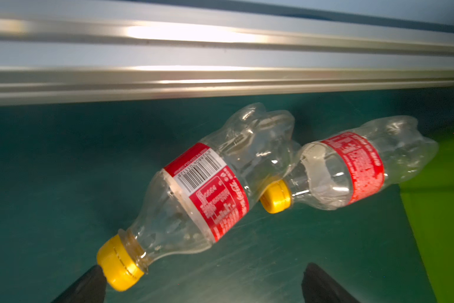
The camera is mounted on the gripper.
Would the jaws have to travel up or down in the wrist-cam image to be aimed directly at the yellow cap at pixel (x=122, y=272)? Down
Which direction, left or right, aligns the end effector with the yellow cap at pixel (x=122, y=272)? Left
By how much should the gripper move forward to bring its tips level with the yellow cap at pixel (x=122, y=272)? 14 millimetres
